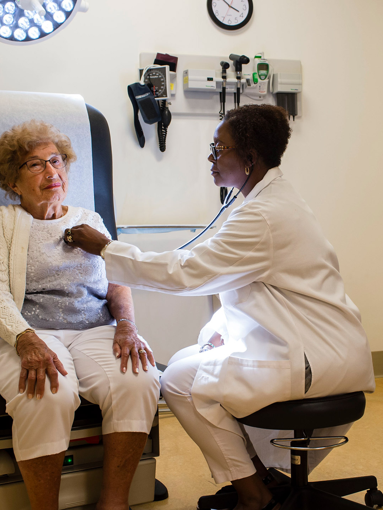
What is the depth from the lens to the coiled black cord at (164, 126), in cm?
302.7
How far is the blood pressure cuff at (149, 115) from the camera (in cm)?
292.6
